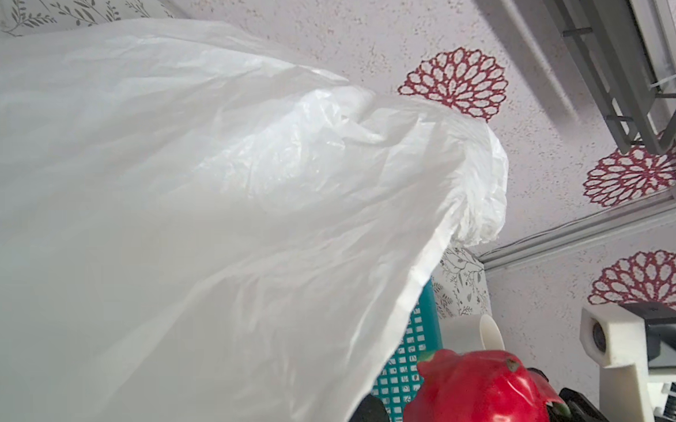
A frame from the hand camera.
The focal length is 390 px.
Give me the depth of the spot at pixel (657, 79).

Roughly 56 cm

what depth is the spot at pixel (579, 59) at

Roughly 46 cm

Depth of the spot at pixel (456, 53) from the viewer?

Roughly 59 cm

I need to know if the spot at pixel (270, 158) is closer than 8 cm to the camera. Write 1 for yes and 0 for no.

0

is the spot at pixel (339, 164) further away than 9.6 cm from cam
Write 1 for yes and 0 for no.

1

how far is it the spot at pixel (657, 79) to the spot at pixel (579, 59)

Roughly 19 cm

